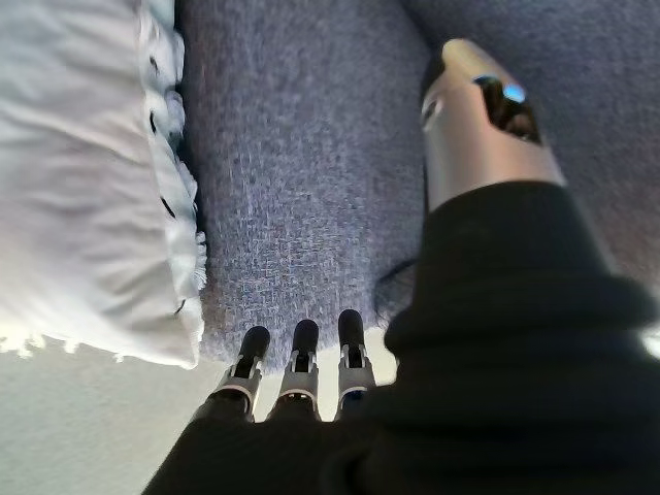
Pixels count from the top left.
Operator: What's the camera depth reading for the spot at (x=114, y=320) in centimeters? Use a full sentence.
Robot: Along the camera's viewing axis, the spot at (x=114, y=320) is 25 cm out.
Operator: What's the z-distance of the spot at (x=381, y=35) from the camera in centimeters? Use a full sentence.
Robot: From the look of it, the spot at (x=381, y=35) is 47 cm from the camera.
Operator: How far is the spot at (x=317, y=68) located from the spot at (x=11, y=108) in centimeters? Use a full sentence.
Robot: A straight line from the spot at (x=317, y=68) to the spot at (x=11, y=108) would be 28 cm long.
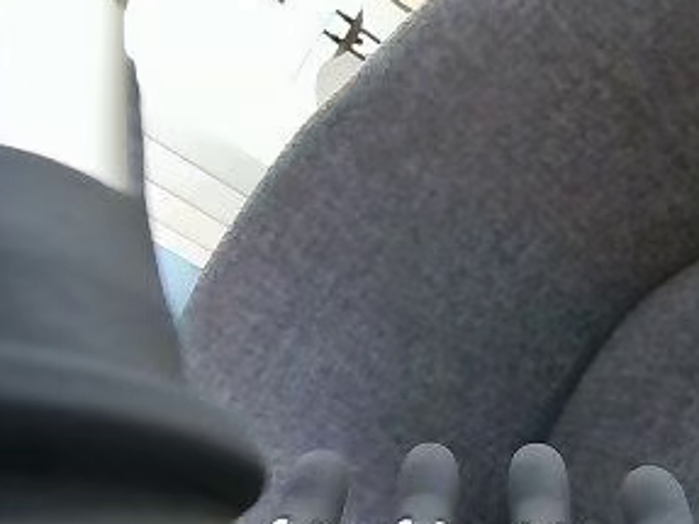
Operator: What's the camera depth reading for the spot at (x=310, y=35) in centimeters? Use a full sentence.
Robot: Along the camera's viewing axis, the spot at (x=310, y=35) is 198 cm out.
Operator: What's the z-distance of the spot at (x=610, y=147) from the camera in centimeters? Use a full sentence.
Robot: From the look of it, the spot at (x=610, y=147) is 66 cm from the camera.
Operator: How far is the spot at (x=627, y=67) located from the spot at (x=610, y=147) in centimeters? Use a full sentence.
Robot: A straight line from the spot at (x=627, y=67) to the spot at (x=610, y=147) would be 8 cm long.
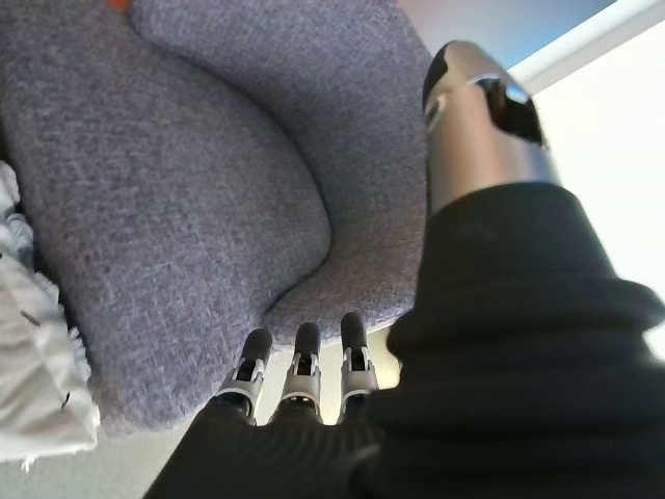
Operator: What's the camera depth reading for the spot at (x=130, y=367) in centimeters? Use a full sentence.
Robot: Along the camera's viewing axis, the spot at (x=130, y=367) is 34 cm out.
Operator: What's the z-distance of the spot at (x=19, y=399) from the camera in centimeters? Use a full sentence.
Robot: From the look of it, the spot at (x=19, y=399) is 28 cm from the camera.
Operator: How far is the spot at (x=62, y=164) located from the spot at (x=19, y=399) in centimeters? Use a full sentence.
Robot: A straight line from the spot at (x=62, y=164) to the spot at (x=19, y=399) would be 24 cm long.
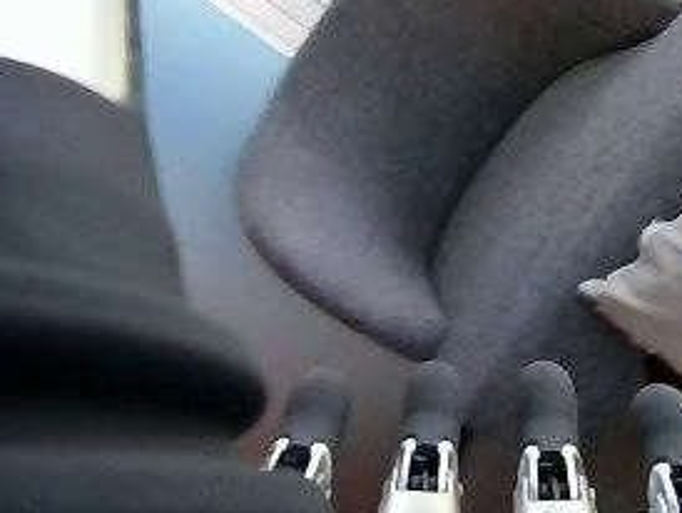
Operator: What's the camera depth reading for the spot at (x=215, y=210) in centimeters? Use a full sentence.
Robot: Along the camera's viewing axis, the spot at (x=215, y=210) is 161 cm out.
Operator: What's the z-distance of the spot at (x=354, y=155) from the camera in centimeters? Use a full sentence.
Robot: From the look of it, the spot at (x=354, y=155) is 138 cm from the camera.
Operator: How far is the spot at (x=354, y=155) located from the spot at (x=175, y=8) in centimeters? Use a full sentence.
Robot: A straight line from the spot at (x=354, y=155) to the spot at (x=175, y=8) would be 46 cm long.
